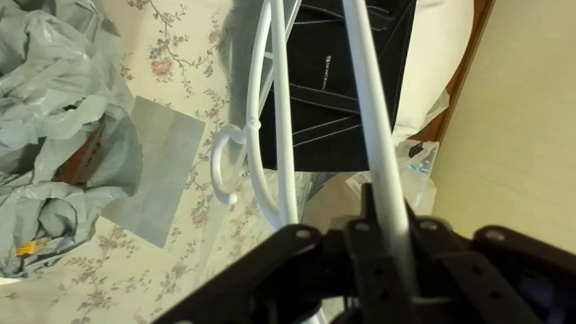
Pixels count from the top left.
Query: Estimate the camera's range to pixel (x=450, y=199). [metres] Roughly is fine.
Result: Its depth is about 1.9 m.
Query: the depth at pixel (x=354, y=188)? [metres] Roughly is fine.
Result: That's 1.2 m.
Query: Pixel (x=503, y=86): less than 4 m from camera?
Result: yes
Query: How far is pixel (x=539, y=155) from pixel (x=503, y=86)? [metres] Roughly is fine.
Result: Roughly 0.3 m in a straight line.
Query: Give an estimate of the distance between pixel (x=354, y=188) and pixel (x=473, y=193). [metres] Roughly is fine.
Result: Around 0.9 m.
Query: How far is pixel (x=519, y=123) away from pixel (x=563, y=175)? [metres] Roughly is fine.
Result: Roughly 0.3 m in a straight line.
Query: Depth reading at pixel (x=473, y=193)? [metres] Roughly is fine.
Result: I'd say 1.8 m.
